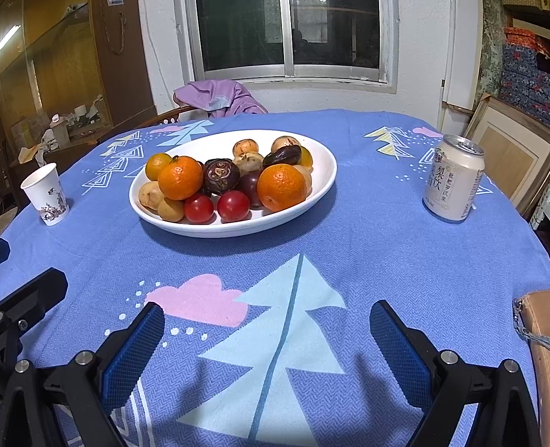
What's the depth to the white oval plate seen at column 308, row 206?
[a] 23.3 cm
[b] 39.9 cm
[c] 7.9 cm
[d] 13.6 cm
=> a
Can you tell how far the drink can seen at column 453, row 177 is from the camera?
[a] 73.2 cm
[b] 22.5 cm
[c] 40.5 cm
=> b
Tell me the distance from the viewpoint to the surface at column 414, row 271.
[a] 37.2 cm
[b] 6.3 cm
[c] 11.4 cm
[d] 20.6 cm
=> d
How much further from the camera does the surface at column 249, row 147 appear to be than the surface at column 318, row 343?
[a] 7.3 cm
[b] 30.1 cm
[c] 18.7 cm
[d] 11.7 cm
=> c
